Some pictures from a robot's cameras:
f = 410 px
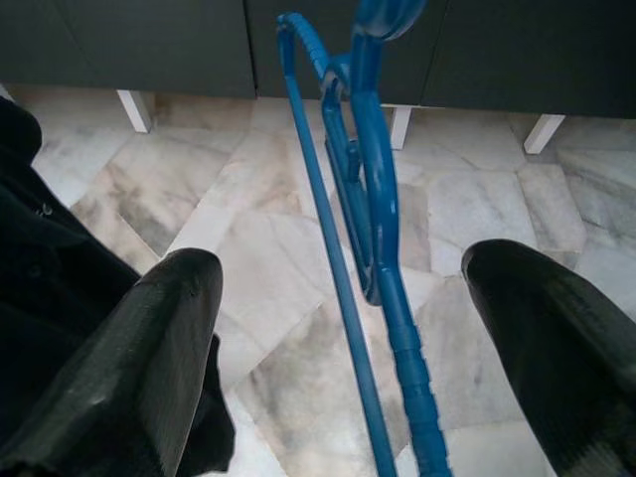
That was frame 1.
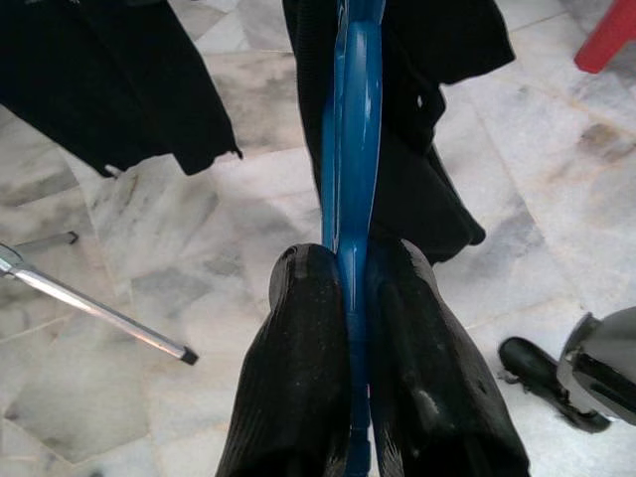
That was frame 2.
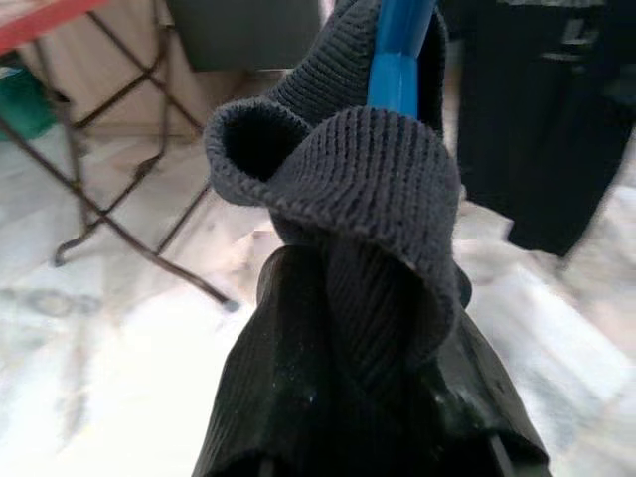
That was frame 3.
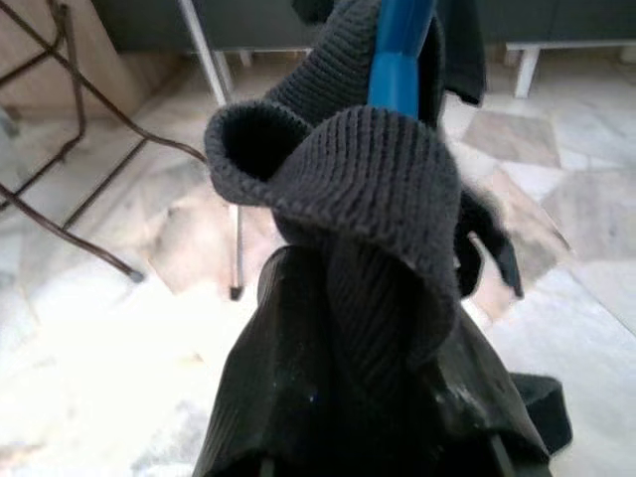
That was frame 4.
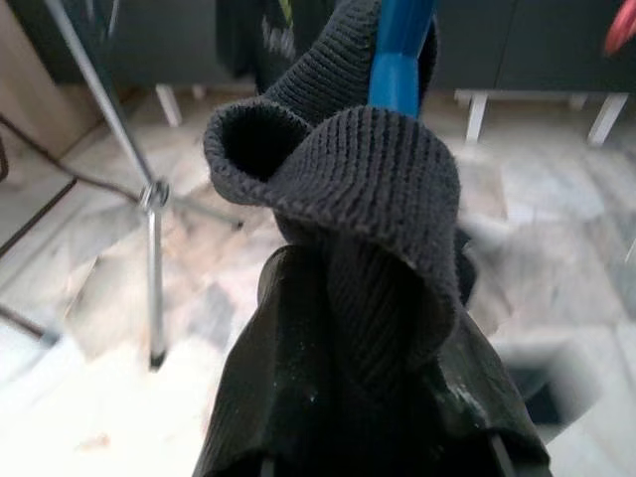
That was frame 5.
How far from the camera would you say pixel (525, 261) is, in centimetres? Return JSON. {"estimate_cm": 100.8}
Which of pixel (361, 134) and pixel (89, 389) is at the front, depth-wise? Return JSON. {"estimate": "pixel (361, 134)"}
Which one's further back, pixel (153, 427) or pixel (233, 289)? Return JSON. {"estimate": "pixel (233, 289)"}
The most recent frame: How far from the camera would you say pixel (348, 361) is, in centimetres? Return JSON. {"estimate_cm": 6.1}
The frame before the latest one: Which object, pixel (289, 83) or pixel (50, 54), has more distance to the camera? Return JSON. {"estimate": "pixel (50, 54)"}
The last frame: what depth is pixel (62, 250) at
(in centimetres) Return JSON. {"estimate_cm": 114.2}
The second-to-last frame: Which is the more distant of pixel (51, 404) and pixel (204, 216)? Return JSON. {"estimate": "pixel (204, 216)"}
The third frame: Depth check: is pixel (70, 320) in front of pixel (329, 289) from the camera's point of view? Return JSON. {"estimate": false}
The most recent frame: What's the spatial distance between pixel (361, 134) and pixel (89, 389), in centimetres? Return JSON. {"estimate_cm": 99.5}
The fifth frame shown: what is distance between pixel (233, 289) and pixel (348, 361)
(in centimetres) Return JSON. {"estimate_cm": 97.9}
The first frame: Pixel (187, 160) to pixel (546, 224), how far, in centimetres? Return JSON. {"estimate_cm": 96.8}
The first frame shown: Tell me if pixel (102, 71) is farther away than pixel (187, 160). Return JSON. {"estimate": false}
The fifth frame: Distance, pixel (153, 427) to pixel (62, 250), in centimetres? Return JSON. {"estimate_cm": 63.6}
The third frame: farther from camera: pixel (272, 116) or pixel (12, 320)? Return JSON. {"estimate": "pixel (12, 320)"}
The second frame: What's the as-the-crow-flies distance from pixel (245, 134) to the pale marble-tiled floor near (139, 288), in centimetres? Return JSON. {"estimate_cm": 44.2}
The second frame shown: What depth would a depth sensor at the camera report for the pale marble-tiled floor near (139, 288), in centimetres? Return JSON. {"estimate_cm": 89.7}
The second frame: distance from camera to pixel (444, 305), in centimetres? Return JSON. {"estimate_cm": 7.0}
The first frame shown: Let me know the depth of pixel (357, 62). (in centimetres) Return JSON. {"estimate_cm": 11.8}
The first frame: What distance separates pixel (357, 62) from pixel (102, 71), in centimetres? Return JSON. {"estimate_cm": 100.8}
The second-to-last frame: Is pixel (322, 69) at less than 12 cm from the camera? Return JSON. {"estimate": true}
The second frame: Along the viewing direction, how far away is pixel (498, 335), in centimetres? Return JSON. {"estimate_cm": 75.1}
